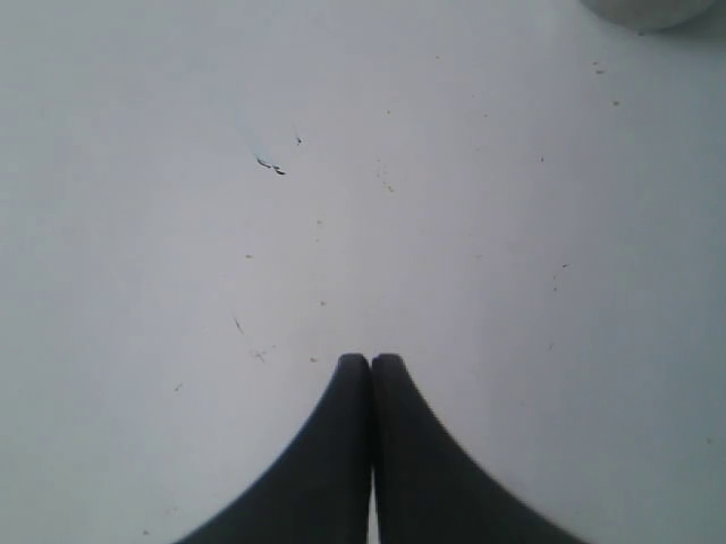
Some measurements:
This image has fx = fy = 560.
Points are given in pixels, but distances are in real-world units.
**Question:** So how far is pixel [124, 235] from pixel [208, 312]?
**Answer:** 5.1 cm

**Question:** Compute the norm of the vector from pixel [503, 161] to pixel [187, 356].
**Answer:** 15.5 cm

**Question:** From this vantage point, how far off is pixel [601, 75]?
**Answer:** 23.6 cm

